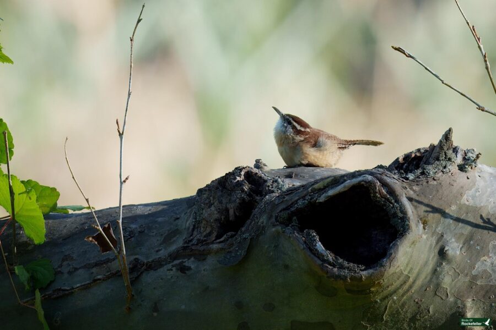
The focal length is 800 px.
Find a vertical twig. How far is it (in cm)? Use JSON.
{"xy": [120, 164], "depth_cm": 92.4}
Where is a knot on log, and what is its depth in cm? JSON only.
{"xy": [348, 223], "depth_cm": 91.3}
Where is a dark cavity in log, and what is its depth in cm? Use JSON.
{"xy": [351, 225], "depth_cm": 91.0}
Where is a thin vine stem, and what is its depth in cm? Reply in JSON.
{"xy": [12, 199], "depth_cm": 92.2}
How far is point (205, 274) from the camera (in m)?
0.913
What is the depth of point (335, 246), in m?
0.904
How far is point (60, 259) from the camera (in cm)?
97.5
